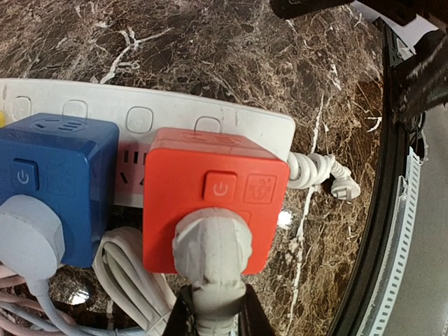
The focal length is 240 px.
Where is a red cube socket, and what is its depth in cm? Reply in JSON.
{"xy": [197, 171], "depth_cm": 9.0}
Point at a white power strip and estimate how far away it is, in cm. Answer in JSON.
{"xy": [141, 111], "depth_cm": 13.4}
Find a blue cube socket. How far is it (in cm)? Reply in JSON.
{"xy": [58, 161], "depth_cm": 7.7}
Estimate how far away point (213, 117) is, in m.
0.144
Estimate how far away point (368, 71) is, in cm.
32.2
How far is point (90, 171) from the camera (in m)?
0.083
